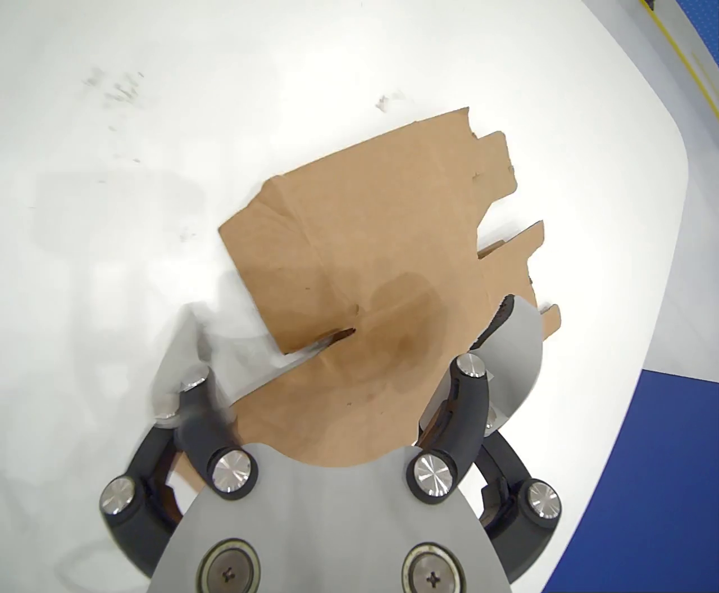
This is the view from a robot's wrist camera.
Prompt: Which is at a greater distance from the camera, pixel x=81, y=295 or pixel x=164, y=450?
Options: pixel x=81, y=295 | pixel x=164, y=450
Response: pixel x=81, y=295

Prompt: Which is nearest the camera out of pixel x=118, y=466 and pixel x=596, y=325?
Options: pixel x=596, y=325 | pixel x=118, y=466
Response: pixel x=118, y=466

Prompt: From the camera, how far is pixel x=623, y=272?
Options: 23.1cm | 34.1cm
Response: 23.1cm

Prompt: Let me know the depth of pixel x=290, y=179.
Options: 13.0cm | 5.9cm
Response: 13.0cm

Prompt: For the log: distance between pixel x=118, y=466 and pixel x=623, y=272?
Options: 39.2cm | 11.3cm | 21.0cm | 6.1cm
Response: 39.2cm

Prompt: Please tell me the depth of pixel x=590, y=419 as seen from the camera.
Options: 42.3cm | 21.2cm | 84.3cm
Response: 21.2cm

